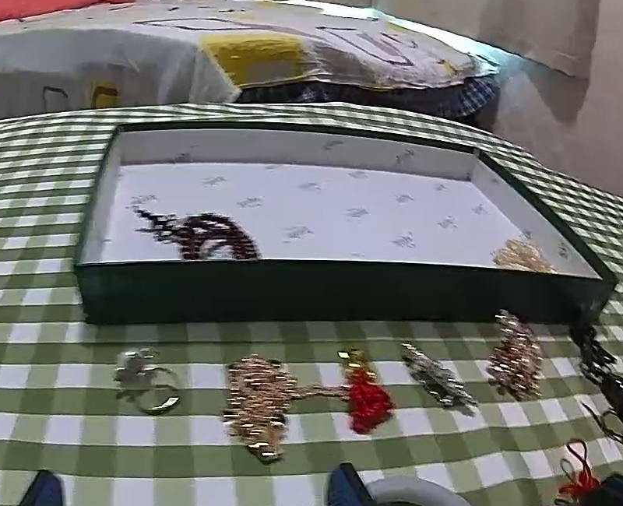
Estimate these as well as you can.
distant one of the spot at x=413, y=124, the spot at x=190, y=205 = spot at x=413, y=124
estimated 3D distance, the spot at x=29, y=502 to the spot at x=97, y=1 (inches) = 95.8
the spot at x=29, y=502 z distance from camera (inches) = 3.0
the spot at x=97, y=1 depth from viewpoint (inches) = 75.8
